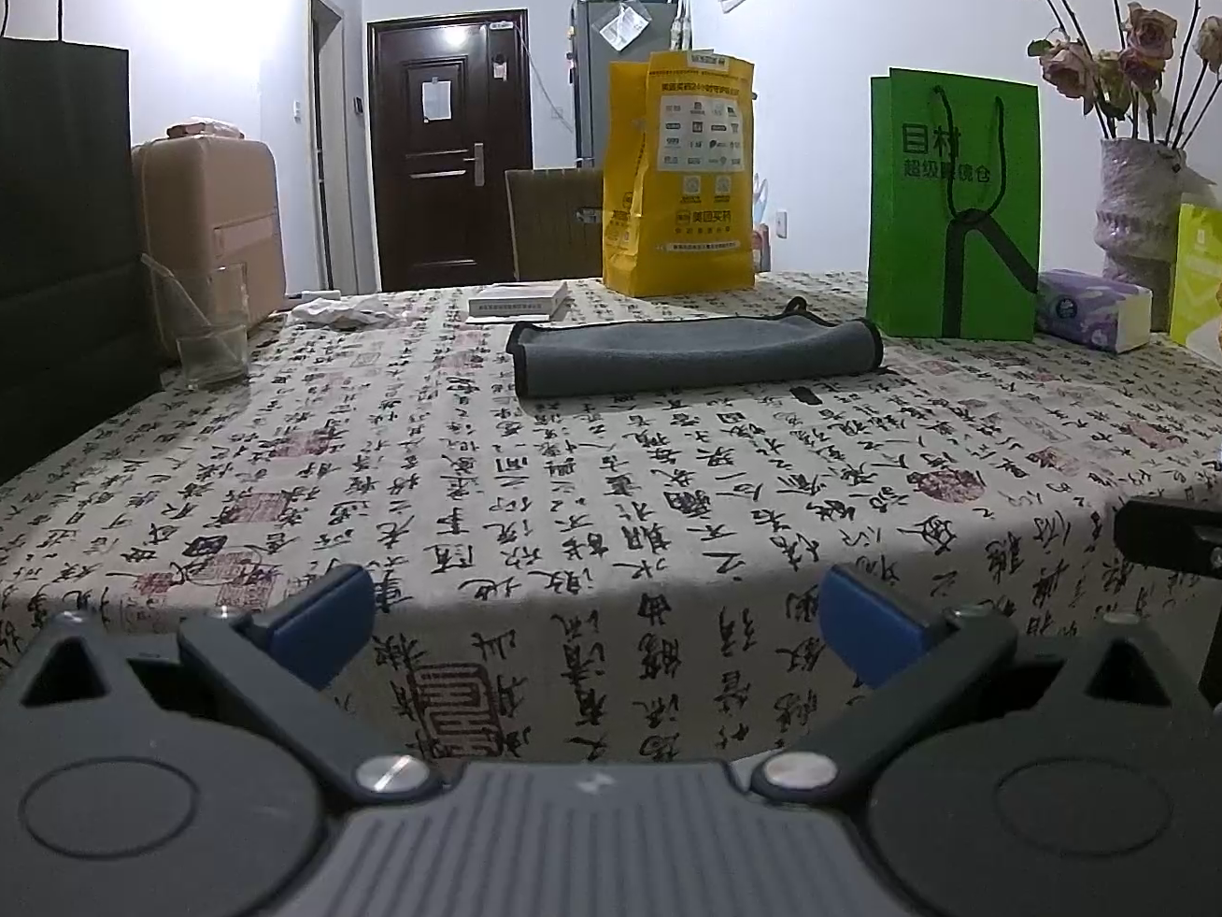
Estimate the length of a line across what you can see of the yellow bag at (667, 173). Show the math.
Actual size ≈ 19.1 cm
Edge pixels: (605, 173), (752, 173)
Size in pixels = 752 − 605 = 147 px
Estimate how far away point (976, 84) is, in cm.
56.8
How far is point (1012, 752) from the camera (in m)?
0.055
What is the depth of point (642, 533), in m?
0.313
